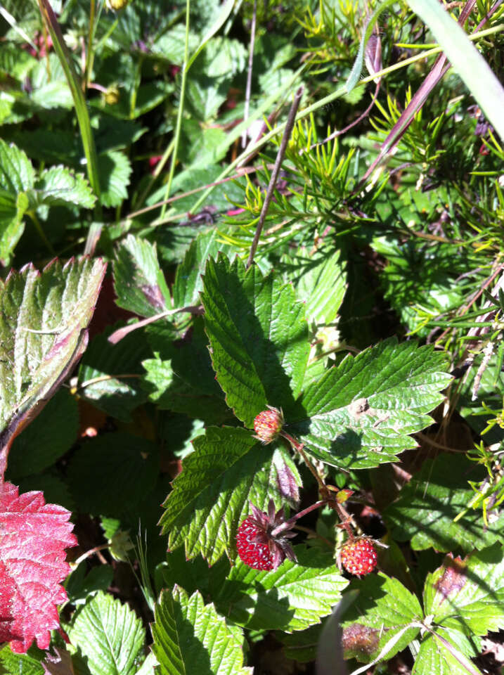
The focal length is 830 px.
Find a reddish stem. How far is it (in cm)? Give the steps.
Position in the image: (296, 517)
Endpoints: (271, 534), (325, 499)
Span in pixels = √((325 - 271)² + (534 - 499)²) = 64 px
Actual span ≈ 2.0 cm
Depth = focal length · actual span / span in pixels = 830 · 2.0 / 64 = 25.9 cm
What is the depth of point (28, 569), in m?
0.26
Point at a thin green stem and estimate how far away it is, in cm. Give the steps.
Position in the image: (324, 103)
Endpoints: (152, 223), (501, 24)
Span in pixels = √((501 - 152)² + (223 - 24)²) = 402 px
Actual span ≈ 13.0 cm
Depth = focal length · actual span / span in pixels = 830 · 13.0 / 402 = 26.8 cm
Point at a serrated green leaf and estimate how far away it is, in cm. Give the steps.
Position in the image: (254, 337)
Endpoints: (235, 260), (272, 405)
Span in pixels = √((272 - 235)² + (405 - 260)²) = 150 px
Actual span ≈ 4.9 cm
Depth = focal length · actual span / span in pixels = 830 · 4.9 / 150 = 27.1 cm
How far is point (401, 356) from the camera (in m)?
0.27
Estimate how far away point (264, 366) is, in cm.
27.6
